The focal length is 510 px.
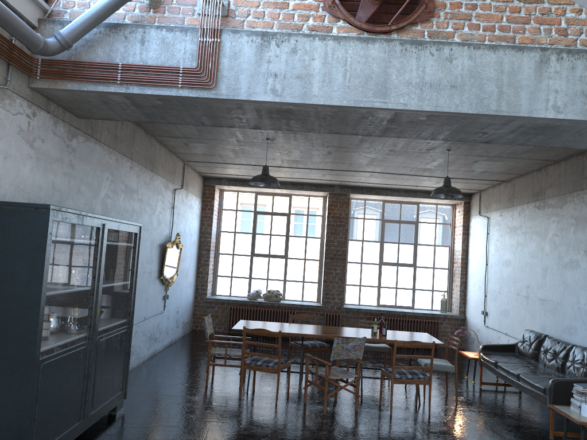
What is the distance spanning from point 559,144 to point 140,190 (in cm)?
598

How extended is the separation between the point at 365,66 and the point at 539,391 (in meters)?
4.71

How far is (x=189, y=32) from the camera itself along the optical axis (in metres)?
4.78

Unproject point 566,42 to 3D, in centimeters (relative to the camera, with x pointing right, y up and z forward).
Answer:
(258, 168, 481)

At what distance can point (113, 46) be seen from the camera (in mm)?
4788

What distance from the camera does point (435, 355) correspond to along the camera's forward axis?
11516 mm

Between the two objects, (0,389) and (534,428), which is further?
(534,428)

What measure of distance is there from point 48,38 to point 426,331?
10598mm

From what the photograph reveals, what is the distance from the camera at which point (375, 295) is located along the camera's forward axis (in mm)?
13601

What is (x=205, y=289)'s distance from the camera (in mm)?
12923

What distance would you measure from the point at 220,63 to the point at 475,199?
9.39 m

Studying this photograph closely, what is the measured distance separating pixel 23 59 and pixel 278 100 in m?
2.32

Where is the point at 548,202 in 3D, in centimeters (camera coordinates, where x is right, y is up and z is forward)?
(437, 30, 873)

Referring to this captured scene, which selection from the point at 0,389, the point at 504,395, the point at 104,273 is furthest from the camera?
the point at 504,395

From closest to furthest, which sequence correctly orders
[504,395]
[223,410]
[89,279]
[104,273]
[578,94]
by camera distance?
[578,94], [89,279], [104,273], [223,410], [504,395]

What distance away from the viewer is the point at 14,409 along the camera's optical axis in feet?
13.2

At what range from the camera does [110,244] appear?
558 cm

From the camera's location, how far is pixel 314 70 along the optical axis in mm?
4731

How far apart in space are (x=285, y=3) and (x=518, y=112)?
2.41 m

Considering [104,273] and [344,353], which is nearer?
[104,273]

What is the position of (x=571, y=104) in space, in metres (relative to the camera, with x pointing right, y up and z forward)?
(2.55, 1.06, 4.66)

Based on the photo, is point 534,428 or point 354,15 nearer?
point 354,15

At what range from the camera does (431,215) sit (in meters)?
13.7
